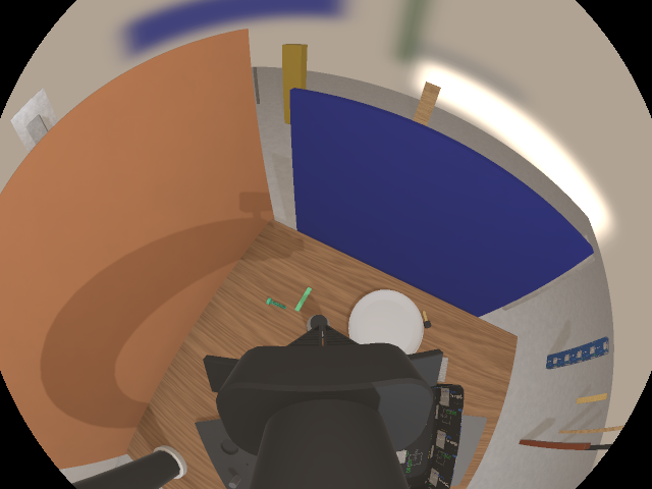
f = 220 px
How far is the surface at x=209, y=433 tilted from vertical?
90 deg

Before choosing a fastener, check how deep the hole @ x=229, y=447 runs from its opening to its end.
11 millimetres

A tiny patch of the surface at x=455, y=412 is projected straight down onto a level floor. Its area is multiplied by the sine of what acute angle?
0 deg

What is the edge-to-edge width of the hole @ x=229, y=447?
40 millimetres

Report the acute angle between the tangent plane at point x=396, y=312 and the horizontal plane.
0 deg

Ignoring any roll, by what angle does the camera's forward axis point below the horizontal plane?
59 deg

